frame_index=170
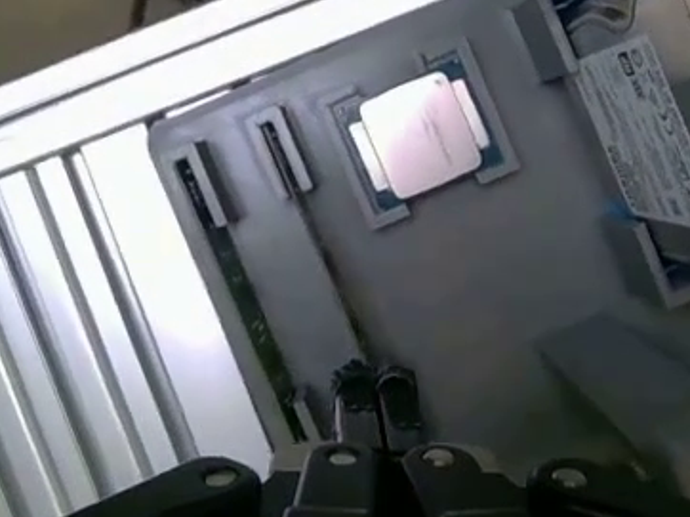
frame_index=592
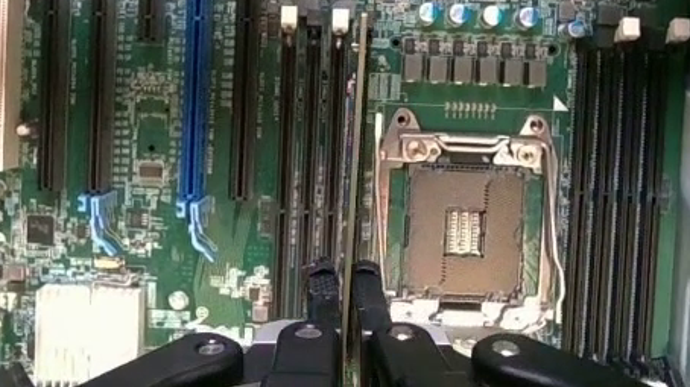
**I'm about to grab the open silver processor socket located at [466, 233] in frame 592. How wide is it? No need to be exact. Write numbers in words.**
Eight centimetres

